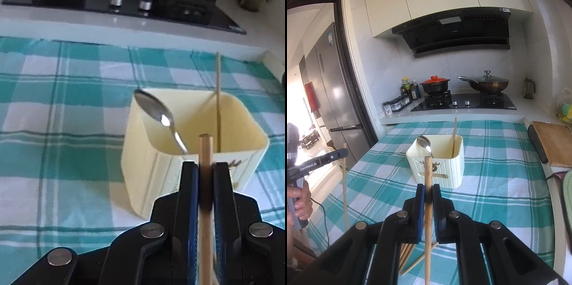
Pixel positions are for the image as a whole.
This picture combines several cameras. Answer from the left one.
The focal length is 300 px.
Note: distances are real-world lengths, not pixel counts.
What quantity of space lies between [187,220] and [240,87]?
68.8 centimetres

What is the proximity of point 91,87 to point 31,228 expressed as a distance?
0.33 metres

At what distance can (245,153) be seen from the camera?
34.0 cm

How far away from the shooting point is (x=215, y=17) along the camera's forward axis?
94.1 cm

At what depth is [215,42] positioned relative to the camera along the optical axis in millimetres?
783

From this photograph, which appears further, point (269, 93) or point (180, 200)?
point (269, 93)

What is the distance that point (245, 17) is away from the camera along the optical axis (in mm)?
1063

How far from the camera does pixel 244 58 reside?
32.67 inches

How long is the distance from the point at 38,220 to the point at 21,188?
56mm

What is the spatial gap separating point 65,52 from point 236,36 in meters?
0.52

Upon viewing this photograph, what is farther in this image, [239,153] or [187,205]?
[239,153]

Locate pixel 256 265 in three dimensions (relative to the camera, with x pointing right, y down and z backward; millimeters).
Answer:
(29, 34, -72)

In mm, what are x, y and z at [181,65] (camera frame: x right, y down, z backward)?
(98, -195, -741)

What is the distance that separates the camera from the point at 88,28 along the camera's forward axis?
0.70 m

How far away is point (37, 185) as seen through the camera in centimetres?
40.0

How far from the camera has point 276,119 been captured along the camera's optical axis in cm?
63.3

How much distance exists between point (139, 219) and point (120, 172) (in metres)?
0.08

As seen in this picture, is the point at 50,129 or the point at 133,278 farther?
the point at 50,129

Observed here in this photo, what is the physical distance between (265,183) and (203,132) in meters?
0.15

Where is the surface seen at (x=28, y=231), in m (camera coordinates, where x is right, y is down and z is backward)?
(-0.145, 0.113, -0.347)

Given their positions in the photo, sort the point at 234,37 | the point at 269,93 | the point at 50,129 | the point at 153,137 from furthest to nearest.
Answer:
the point at 234,37, the point at 269,93, the point at 50,129, the point at 153,137

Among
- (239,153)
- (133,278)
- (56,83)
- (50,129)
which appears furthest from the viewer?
(56,83)

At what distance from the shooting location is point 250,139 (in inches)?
15.51
